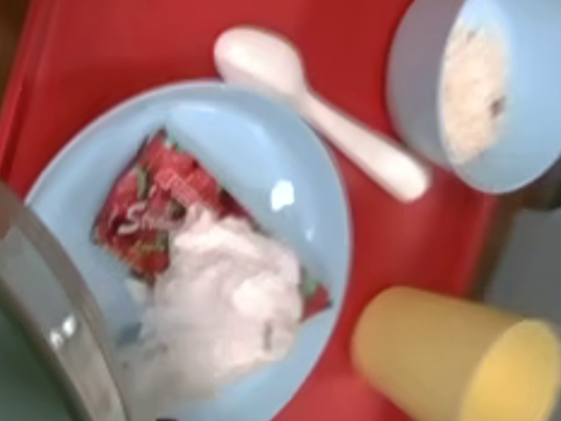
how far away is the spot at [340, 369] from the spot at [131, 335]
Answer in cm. Close to 15.1 cm.
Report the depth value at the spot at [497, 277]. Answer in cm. I'd estimate 52.2 cm.
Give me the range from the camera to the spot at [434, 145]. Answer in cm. Approximately 40.6 cm.
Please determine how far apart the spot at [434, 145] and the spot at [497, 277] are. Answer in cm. Straight line: 14.9 cm.
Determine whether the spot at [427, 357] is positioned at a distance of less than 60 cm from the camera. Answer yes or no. yes
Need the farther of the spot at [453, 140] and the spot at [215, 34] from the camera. Farther: the spot at [453, 140]
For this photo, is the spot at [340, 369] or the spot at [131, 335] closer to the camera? The spot at [131, 335] is closer.
